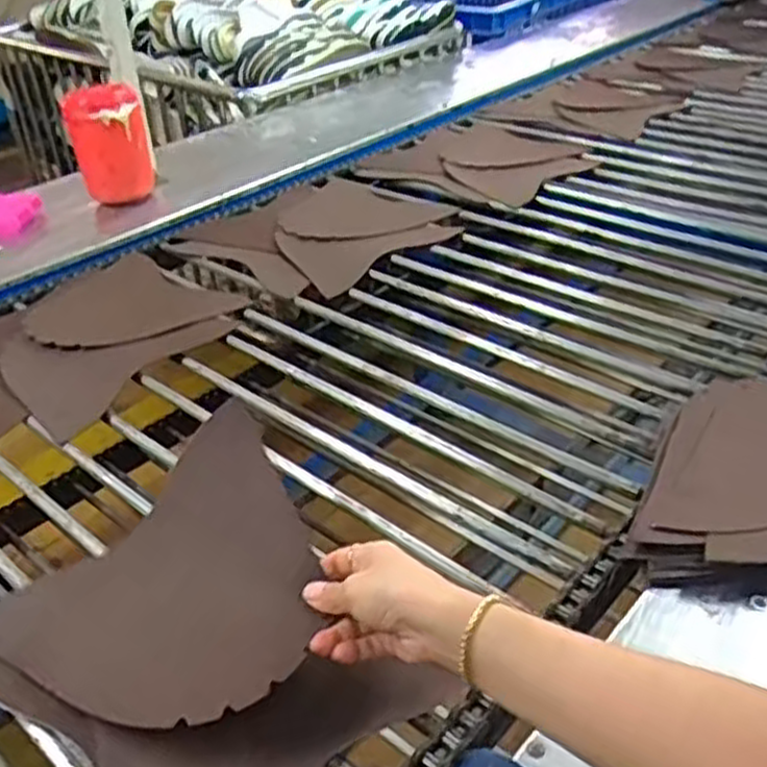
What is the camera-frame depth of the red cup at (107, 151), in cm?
125.9
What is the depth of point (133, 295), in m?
1.01
